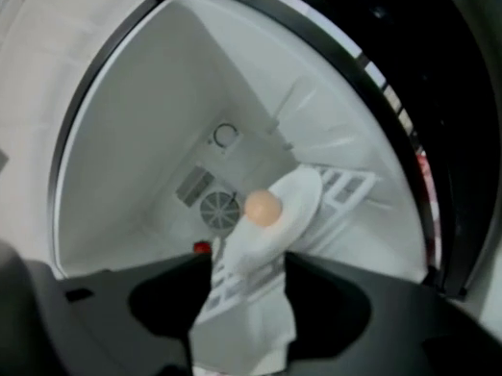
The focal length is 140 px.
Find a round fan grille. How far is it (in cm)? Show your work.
Pixel: (219, 211)
Endpoints: (220, 191), (220, 230)
Apparent span = 230 − 191 = 39 px
Physical span ≈ 8.0 cm
Distance = focal length × physical span ÷ apparent span = 140 × 8.0 ÷ 39 = 28.7 cm
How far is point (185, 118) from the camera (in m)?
0.181
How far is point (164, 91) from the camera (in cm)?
11.7
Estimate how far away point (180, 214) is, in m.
0.298
